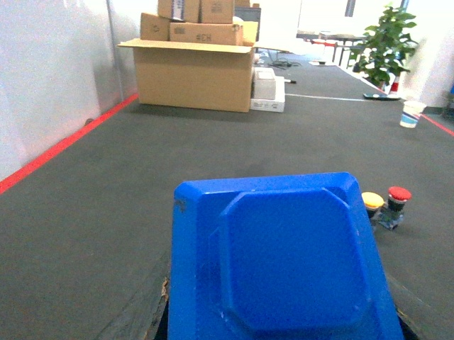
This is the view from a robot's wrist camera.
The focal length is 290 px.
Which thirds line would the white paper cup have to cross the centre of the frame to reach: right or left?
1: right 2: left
2: left
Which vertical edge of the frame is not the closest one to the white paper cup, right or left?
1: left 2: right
1: left
